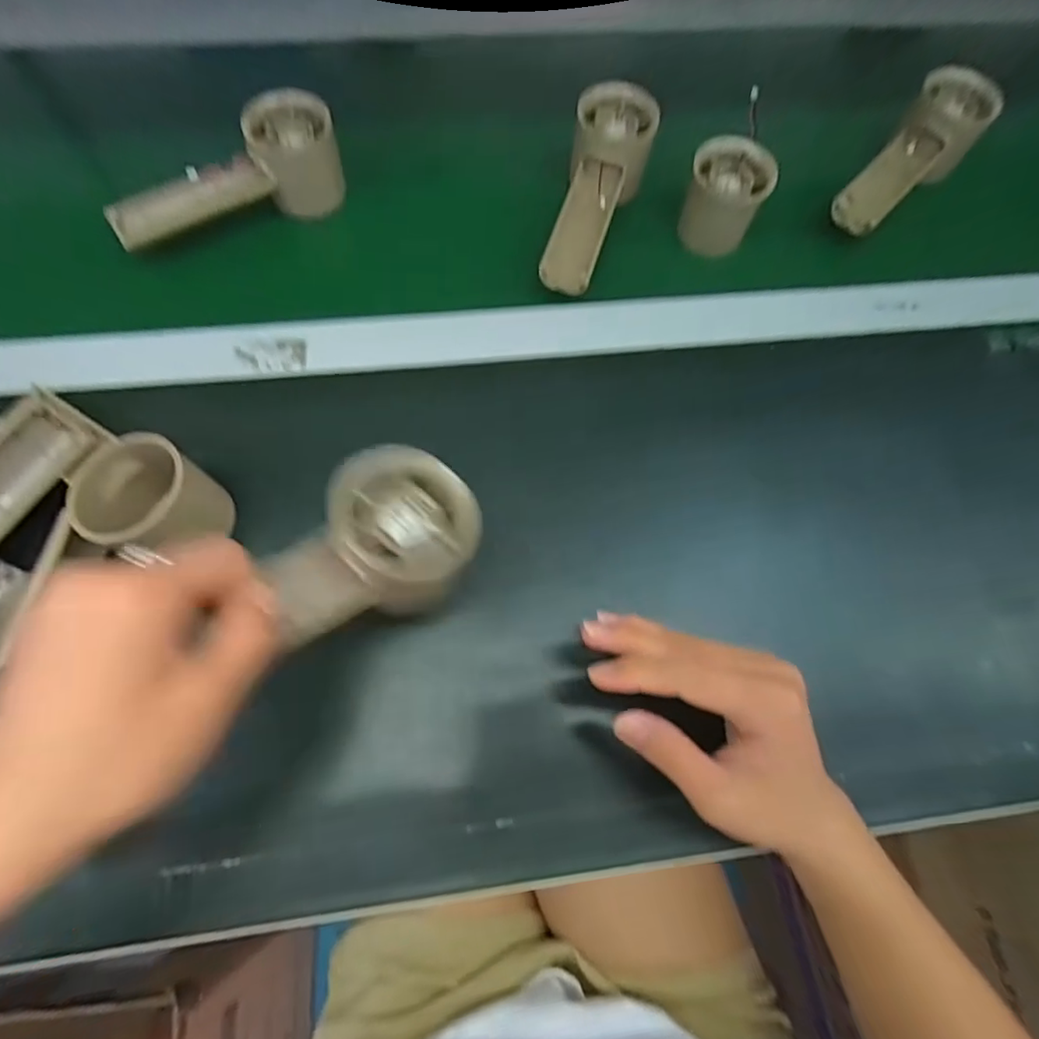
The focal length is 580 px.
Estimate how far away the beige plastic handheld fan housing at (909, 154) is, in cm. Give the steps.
Edge pixels: (983, 74), (848, 233)
Physical span ~ 15.5 cm
Span in pixels = sqrt((983 - 848)**2 + (233 - 74)**2) = 209 px
Distance from the camera = focal length * physical span / span in pixels = 580 * 15.5 / 209 = 43.0 cm
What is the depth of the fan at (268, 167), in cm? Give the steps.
Edge pixels: (104, 209), (342, 165)
Physical span ~ 16.5 cm
Span in pixels = sqrt((342 - 104)**2 + (209 - 165)**2) = 242 px
Distance from the camera = focal length * physical span / span in pixels = 580 * 16.5 / 242 = 39.5 cm
